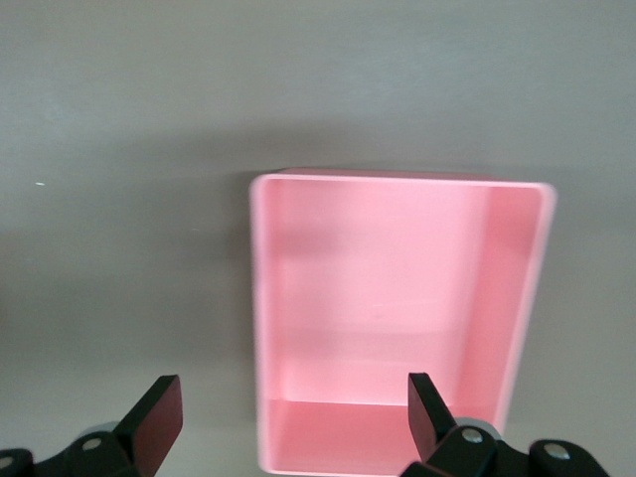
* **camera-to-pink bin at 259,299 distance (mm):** 353
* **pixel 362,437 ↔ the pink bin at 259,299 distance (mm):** 234
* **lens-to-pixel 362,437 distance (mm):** 456
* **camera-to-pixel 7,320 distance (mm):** 478
